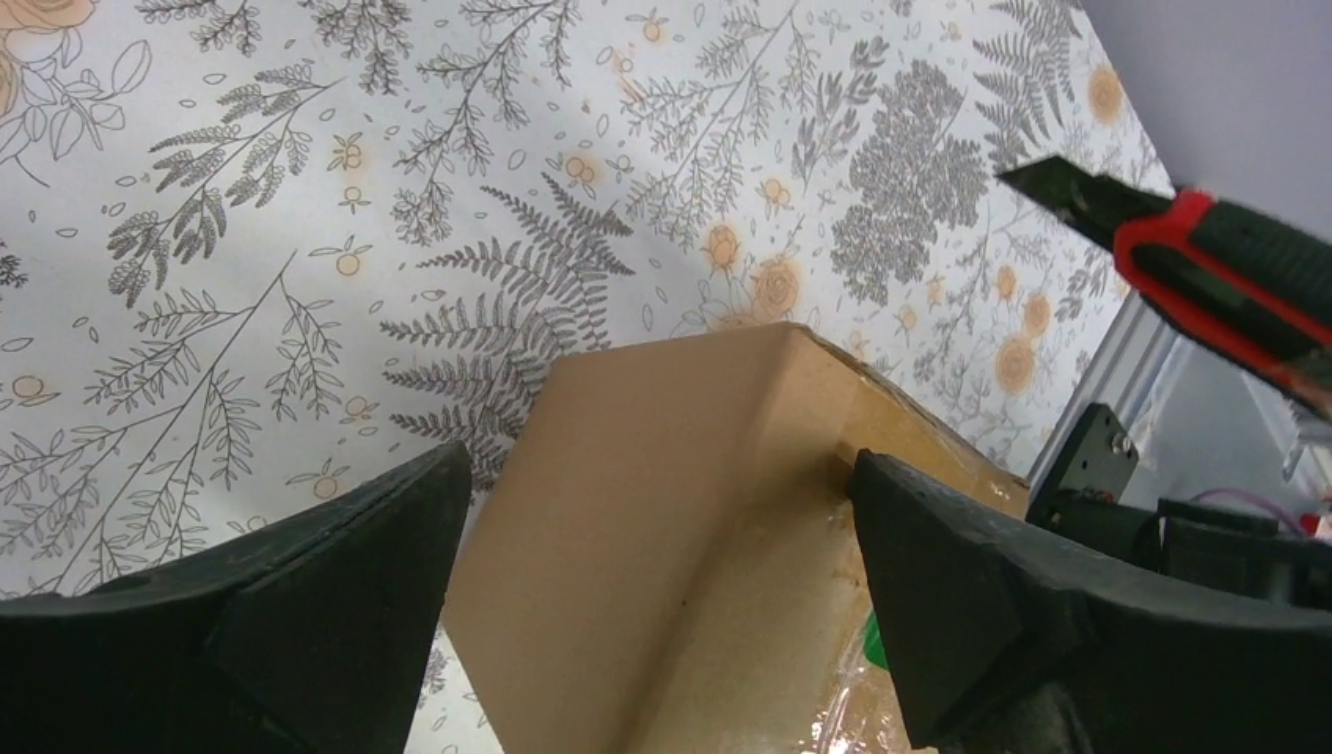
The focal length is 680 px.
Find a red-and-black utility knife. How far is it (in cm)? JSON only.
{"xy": [1227, 270], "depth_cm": 13.8}
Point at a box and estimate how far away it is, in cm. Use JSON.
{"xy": [658, 603], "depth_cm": 13.7}
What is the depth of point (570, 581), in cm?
17.6
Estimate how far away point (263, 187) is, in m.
0.250
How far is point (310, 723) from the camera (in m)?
0.085
